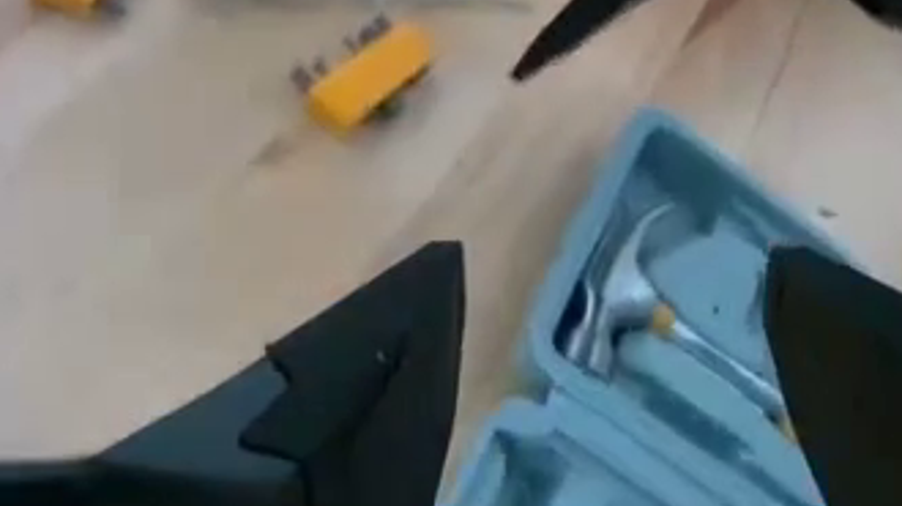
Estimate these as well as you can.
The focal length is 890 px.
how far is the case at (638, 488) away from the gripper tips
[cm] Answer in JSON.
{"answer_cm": 14.9}
